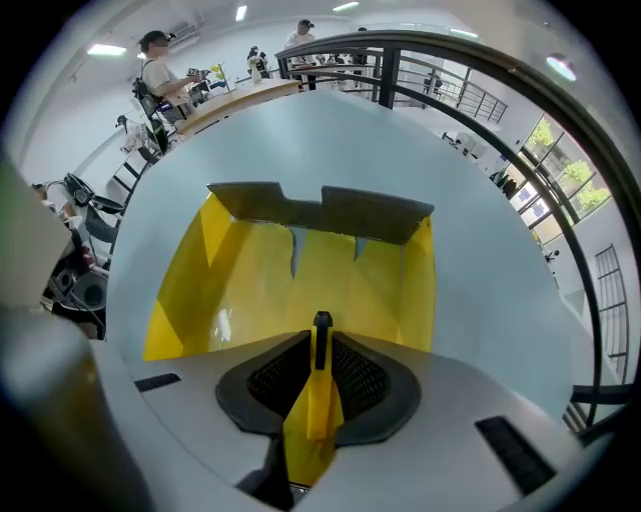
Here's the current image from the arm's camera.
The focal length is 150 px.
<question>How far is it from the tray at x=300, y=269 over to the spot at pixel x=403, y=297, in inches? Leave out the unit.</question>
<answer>3.7</answer>
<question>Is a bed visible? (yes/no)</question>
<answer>No.</answer>
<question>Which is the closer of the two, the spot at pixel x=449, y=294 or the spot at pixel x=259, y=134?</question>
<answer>spot at pixel x=449, y=294</answer>
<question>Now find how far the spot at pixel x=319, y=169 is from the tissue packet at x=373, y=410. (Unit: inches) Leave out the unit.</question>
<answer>Tissue packet not visible.</answer>
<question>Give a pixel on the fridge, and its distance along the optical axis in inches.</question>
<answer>Not in this picture.</answer>
